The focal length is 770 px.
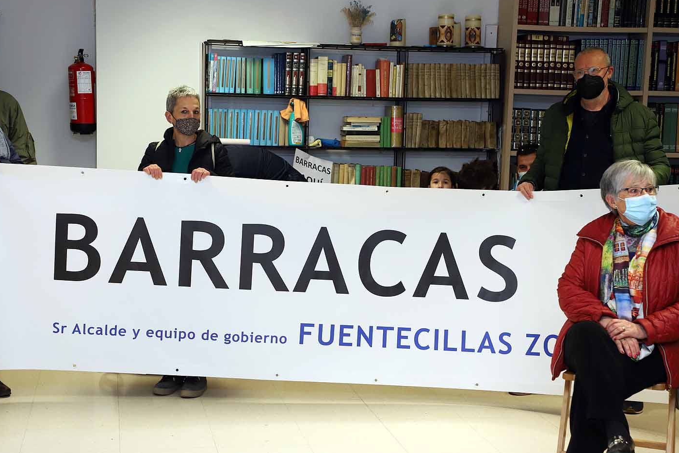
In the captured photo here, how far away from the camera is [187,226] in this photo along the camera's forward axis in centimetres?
340

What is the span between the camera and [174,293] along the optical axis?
133 inches

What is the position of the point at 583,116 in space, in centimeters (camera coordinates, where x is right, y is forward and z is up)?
(115, 364, 52)

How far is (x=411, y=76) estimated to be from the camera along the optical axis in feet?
21.0

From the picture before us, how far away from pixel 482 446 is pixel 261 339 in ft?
3.46

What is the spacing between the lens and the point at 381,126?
6436 millimetres

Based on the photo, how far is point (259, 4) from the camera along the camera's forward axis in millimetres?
6428

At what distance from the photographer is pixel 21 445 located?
2.88m

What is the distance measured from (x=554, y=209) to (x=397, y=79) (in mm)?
3192

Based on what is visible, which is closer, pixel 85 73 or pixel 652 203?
pixel 652 203

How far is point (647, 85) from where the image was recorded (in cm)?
626

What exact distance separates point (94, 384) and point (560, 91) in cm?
434

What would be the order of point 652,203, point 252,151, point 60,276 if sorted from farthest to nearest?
point 252,151, point 60,276, point 652,203

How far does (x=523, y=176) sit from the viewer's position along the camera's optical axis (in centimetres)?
378

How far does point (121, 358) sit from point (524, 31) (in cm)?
458

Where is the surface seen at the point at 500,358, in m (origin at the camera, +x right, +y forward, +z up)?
(0.72, 3.44, -0.59)

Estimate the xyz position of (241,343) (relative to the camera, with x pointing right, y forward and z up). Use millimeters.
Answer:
(-440, 3417, -526)

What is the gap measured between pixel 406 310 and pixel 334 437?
0.66 meters

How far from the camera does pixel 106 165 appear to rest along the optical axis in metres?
6.30

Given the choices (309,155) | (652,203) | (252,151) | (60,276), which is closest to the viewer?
(652,203)

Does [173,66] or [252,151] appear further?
[173,66]

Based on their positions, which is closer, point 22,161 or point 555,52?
point 22,161

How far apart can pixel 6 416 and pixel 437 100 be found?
4474 millimetres
